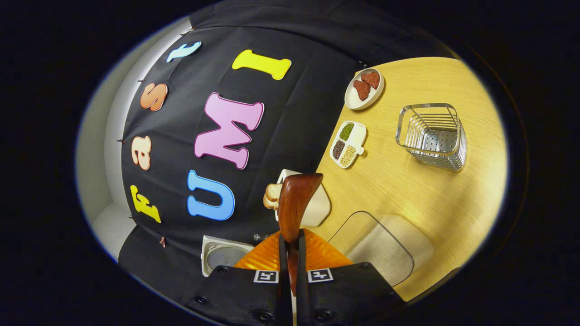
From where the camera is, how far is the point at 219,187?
2.398 ft

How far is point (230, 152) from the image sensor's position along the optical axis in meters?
0.683

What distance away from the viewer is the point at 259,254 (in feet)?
0.291

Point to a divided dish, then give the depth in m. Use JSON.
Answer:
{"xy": [348, 144], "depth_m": 0.445}

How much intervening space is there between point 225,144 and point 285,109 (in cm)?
35.2

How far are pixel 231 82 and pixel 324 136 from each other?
1.891 feet

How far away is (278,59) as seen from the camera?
1.803ft

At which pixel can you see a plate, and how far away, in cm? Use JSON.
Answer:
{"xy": [364, 83], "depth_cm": 38.0}

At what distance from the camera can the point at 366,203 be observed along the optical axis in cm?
31.4

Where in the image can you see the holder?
(432, 136)

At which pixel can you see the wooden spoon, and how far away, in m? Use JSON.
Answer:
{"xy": [294, 203], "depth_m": 0.103}

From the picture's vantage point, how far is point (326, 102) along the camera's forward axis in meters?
0.662

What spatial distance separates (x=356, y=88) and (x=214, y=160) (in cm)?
75.3

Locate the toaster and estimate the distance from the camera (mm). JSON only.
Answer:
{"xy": [317, 210], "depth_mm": 439}

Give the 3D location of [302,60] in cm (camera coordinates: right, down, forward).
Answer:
(6.4, -62.6, 56.7)

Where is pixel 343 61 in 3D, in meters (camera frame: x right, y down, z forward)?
(0.304, -0.689, 0.585)

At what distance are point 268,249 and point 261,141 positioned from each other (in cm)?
64.0

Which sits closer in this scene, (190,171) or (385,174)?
(385,174)

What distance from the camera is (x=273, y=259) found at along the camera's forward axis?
8.2 cm

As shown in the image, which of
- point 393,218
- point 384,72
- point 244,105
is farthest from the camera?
point 244,105

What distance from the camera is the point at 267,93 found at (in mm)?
611

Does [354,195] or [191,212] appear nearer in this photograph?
[354,195]
